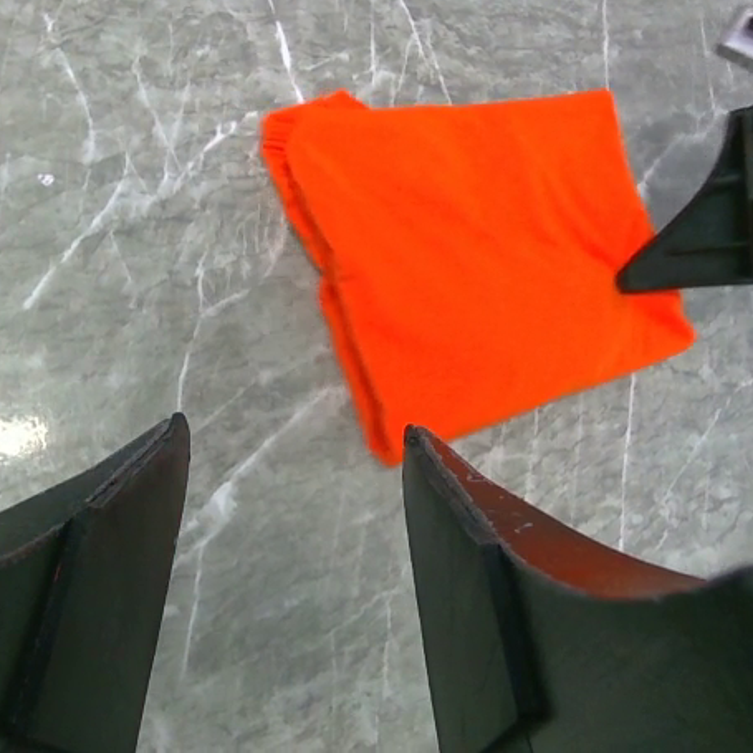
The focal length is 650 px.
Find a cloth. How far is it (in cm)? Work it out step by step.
Pixel: (467, 232)
Endpoints: (430, 106), (539, 405)
Span in pixels = √((539 − 430)² + (405 − 106)²) = 318 px
Actual span ≈ 19.4 cm
Distance from the camera = focal length × actual span ÷ span in pixels = 650 × 19.4 ÷ 318 = 39.7 cm
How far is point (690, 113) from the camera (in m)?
0.523
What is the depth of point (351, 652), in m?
0.326
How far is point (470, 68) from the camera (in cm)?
43.9
